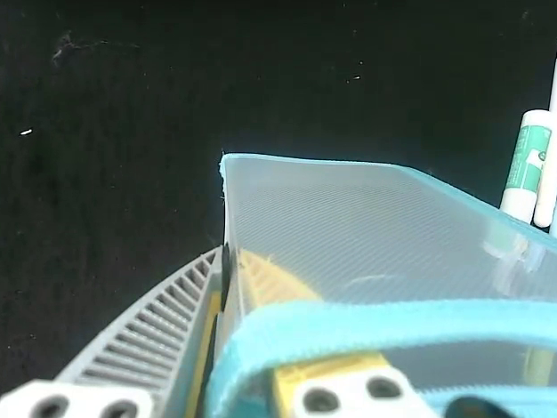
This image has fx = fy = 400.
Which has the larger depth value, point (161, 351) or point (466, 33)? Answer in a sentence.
The more distant is point (466, 33).

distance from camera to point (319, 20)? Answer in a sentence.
Its depth is about 261 millimeters.

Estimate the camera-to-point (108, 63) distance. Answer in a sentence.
The depth is 253 millimeters.

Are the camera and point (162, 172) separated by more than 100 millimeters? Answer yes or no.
yes

